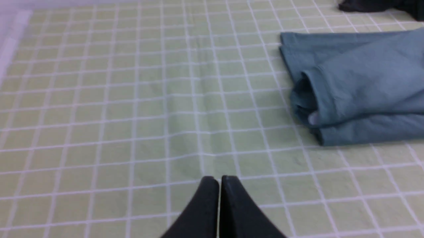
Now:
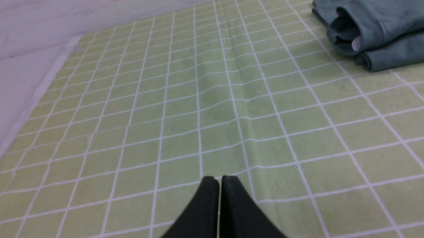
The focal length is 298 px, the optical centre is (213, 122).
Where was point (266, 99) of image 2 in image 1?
[231, 158]
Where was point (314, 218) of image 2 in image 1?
out of view
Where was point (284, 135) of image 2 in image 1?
hidden
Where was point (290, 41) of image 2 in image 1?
[256, 85]
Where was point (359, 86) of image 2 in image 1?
[309, 161]
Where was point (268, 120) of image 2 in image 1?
hidden
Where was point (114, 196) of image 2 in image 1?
out of view
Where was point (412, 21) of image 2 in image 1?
[361, 109]
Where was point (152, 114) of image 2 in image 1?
[121, 154]
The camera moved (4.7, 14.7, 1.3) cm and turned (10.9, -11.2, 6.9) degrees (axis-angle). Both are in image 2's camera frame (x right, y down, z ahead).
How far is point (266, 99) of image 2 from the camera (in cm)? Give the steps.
In image 1: (231, 158)
Lens distortion: small
Without the rotation = (231, 158) rotated by (-10.9, 11.2, -6.9) degrees = (301, 214)
Parallax in y = 214 - 99 = 115 px
Pixels from centre = 214 - 122 = 92 px
Depth = (focal length * move down - pixels from centre * move ahead) / parallax = (298 * 14.7 - 92 * 1.3) / 115 = (4380.6 - 119.6) / 115 = 4261 / 115 = 37.1 cm
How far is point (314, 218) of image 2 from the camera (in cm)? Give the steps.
In image 1: out of view, so can't triangulate
Estimated depth ~ 23.8 cm
